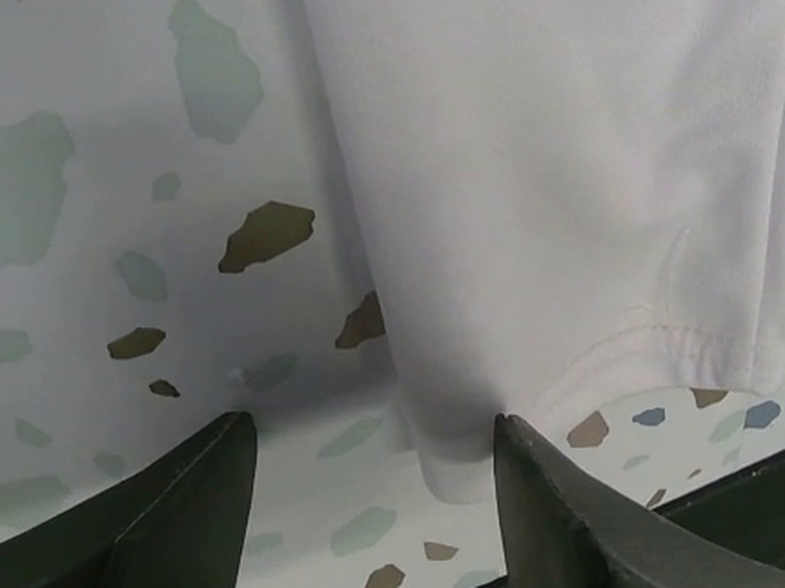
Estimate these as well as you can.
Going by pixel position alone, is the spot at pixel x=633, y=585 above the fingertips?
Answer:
No
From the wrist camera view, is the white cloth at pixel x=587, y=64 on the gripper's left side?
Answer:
No
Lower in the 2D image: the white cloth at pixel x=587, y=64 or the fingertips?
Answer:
The fingertips
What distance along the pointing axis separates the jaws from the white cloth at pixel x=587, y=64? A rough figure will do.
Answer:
Approx. 35 millimetres
